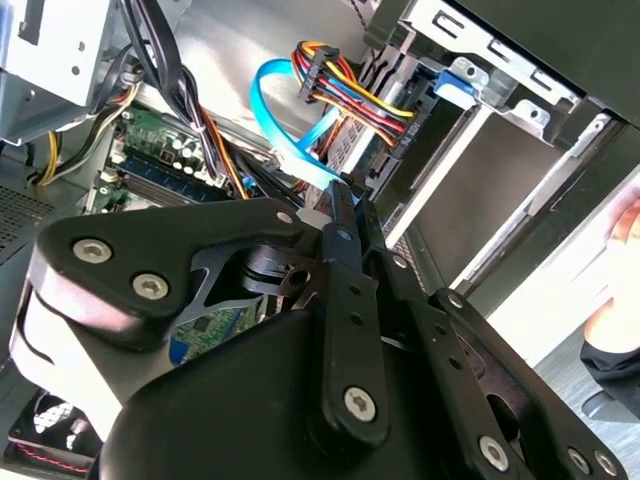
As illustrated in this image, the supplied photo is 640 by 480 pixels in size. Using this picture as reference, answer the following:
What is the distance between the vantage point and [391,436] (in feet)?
0.225

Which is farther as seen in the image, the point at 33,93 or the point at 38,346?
the point at 33,93

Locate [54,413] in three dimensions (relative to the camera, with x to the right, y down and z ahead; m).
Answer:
(-0.219, 0.145, 0.324)

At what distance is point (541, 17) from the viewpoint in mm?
141

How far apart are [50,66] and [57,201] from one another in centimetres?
20.2

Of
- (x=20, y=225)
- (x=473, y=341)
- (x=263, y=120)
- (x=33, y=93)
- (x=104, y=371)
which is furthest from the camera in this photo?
(x=20, y=225)

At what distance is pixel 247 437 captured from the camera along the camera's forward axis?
58 millimetres

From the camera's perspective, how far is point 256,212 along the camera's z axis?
0.109 metres

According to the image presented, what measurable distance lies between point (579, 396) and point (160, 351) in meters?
2.268

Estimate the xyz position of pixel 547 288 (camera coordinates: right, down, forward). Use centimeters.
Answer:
(24.7, 5.5, 42.5)

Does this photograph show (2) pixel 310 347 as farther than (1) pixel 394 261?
No

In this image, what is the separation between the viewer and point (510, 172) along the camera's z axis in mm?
233

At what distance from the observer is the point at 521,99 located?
171mm

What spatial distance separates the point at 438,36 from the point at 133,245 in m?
0.132

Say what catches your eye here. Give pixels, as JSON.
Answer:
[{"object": "light blue flat cable", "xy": [268, 121]}]

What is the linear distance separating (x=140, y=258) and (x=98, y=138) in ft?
0.956

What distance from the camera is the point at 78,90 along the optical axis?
0.161 metres

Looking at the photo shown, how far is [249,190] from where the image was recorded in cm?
30.8
